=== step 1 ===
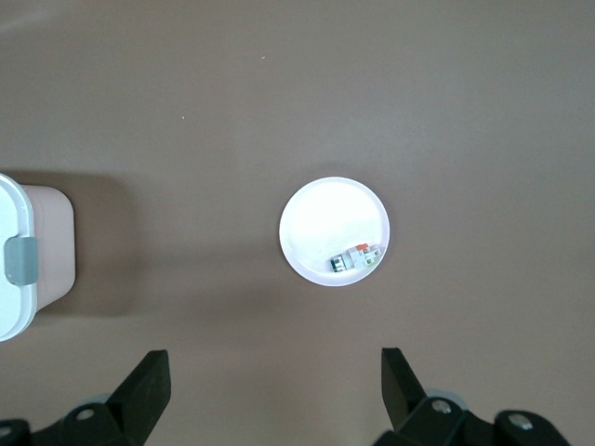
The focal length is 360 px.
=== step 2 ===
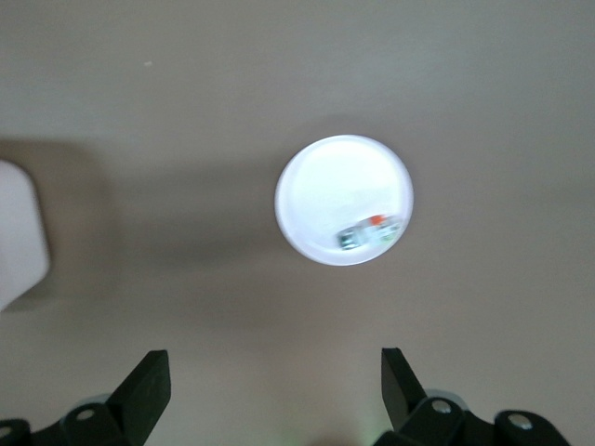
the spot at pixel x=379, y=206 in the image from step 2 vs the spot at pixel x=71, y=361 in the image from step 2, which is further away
The spot at pixel x=71, y=361 in the image from step 2
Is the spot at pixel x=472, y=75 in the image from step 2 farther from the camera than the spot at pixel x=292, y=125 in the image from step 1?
No
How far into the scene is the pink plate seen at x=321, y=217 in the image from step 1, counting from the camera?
Around 61.6 cm
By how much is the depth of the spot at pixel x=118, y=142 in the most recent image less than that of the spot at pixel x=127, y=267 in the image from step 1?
13.0 cm
